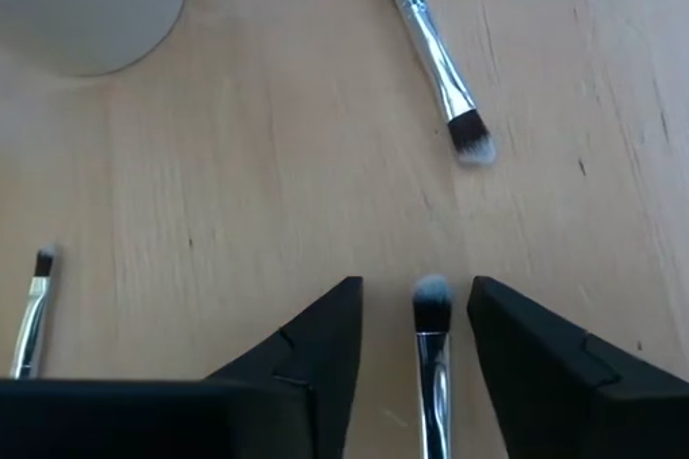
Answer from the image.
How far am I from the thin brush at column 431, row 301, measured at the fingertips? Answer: 0.8 in
